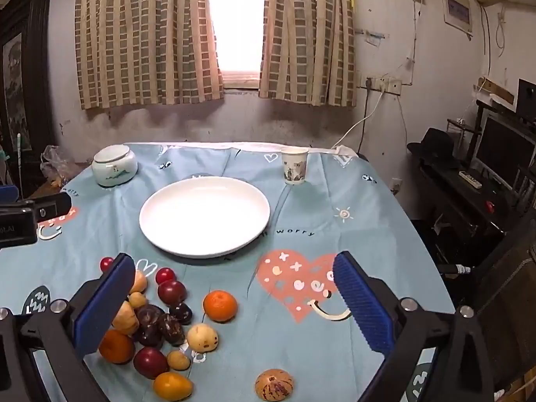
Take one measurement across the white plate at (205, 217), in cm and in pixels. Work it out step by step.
Actual size ~ 24.8 cm
Opposite edges: (139, 217), (268, 217)
Apparent size = 268 - 139 = 129 px
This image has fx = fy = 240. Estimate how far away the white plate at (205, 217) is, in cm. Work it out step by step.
Depth = focal length * actual size / apparent size = 240 * 24.8 / 129 = 46.1 cm
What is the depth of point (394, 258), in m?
0.35
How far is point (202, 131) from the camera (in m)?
1.30
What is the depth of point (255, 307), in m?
0.31
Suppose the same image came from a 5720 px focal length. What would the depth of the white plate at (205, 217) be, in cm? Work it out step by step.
Depth = focal length * actual size / apparent size = 5720 * 24.8 / 129 = 1099.7 cm
